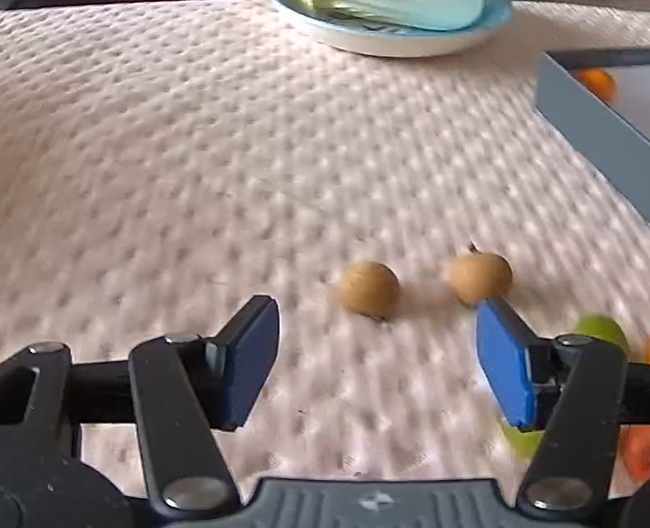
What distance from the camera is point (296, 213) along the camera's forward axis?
0.996 ft

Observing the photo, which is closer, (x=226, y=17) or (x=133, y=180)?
(x=133, y=180)

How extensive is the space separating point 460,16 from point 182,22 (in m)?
0.231

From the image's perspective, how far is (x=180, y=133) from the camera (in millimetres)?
355

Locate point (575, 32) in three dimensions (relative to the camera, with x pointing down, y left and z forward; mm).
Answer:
(-209, -231, 506)

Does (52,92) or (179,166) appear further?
(52,92)

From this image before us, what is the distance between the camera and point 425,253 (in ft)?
0.931

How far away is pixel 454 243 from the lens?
29.0cm

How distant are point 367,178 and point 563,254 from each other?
11.1cm

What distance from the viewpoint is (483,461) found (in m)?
0.204

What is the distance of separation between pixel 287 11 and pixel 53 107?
183 mm

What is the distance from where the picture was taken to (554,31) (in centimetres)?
50.4

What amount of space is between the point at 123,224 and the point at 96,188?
0.038 meters

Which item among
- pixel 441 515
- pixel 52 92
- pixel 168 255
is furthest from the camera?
pixel 52 92

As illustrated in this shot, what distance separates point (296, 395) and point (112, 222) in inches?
5.30

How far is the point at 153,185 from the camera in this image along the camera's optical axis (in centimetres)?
31.6

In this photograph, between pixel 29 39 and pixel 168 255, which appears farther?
pixel 29 39

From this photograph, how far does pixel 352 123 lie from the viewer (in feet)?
1.211

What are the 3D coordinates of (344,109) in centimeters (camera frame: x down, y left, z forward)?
(-9.7, -1.2, 38.1)

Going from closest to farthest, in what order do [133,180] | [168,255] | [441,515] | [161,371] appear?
[441,515] → [161,371] → [168,255] → [133,180]

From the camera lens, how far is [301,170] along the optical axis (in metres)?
0.331

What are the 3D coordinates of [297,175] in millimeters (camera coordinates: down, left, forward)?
(-47, 15, 328)

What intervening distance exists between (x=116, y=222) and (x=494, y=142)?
8.77 inches
